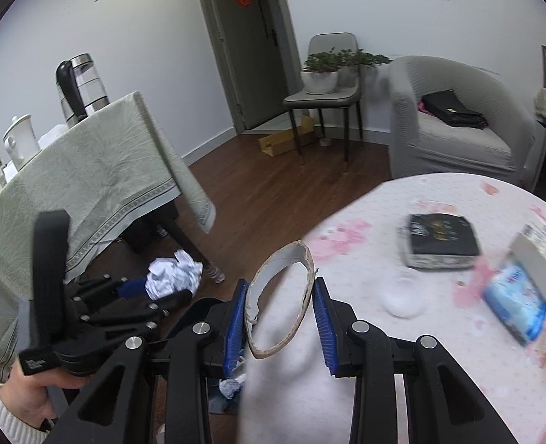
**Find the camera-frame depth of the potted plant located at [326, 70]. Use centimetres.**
101.4 centimetres

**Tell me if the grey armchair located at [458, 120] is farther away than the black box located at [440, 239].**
yes

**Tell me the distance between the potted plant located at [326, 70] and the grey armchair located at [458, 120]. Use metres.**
0.717 metres

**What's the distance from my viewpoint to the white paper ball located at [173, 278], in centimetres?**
19.9 centimetres

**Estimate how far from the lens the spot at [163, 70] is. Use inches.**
55.5 inches

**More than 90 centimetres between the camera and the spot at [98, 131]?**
no

